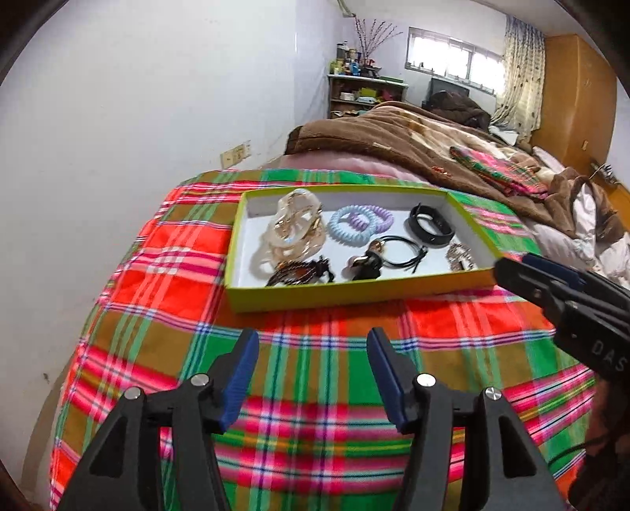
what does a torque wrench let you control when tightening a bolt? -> how much turning force you apply
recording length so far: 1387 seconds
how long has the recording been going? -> it's been going for 1387 seconds.
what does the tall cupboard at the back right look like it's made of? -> it looks like it's made of wood.
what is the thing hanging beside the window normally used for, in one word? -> shading
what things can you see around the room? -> there's a shallow box of hair ties on a checked cloth, a bed with blankets, a shelf, a curtain, a window and a wooden wardrobe.
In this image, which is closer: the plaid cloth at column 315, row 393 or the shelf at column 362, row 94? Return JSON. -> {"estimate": "plaid cloth"}
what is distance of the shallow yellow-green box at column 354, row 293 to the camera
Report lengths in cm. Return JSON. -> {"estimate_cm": 18.3}
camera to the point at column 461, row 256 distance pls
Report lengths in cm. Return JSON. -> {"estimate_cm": 23.6}
